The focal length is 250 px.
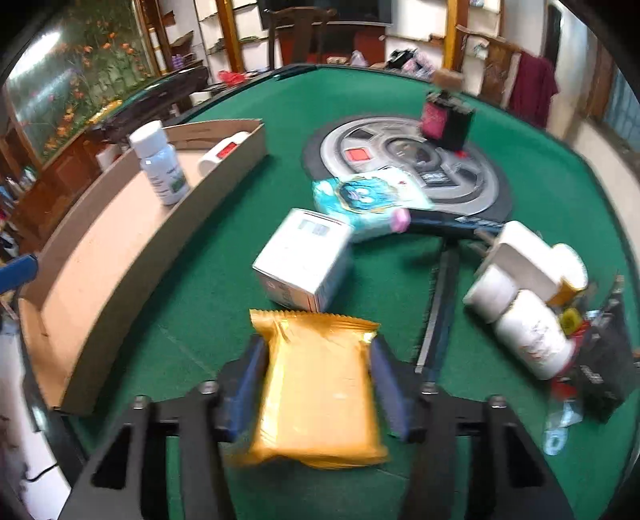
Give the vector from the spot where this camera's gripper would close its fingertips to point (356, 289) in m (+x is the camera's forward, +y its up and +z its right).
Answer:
(0.014, 0.029, 0.023)

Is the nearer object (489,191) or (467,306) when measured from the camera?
(467,306)

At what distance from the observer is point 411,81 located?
39.1cm

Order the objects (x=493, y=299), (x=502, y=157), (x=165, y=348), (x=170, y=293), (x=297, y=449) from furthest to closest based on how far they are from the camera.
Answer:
(x=502, y=157) > (x=170, y=293) > (x=165, y=348) > (x=493, y=299) > (x=297, y=449)

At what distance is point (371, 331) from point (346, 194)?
0.297 feet

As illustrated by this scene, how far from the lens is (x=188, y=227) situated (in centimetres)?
16.2

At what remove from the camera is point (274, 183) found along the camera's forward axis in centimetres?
20.1

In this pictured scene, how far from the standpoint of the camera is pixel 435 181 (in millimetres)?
190

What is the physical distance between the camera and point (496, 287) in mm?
106

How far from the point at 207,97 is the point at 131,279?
3.08 metres

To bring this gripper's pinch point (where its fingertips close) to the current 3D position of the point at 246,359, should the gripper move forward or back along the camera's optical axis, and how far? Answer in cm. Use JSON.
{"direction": "back", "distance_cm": 3.7}

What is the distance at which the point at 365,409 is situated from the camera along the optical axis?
8.8cm

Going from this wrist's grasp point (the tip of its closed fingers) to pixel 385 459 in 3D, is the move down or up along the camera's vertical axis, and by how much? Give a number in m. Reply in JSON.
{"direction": "down", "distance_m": 0.054}

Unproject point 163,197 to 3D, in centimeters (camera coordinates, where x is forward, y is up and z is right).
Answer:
(18.6, 7.2, -14.0)

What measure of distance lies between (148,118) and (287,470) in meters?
1.77

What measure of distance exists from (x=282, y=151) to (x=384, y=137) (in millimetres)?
113

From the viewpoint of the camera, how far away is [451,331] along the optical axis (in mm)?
125

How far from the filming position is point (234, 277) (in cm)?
15.3

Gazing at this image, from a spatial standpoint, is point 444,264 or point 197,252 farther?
point 197,252

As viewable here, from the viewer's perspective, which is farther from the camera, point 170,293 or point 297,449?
point 170,293

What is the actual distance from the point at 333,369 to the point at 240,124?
0.781ft

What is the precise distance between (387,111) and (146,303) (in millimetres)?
363

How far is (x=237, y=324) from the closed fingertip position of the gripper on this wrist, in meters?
0.05

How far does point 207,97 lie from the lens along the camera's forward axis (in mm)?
2088

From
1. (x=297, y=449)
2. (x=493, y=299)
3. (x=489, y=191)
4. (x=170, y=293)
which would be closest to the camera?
(x=297, y=449)

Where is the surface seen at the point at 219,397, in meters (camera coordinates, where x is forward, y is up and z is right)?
(0.071, -0.041, -0.032)

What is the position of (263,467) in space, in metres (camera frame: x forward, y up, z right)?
(0.094, -0.095, -0.026)
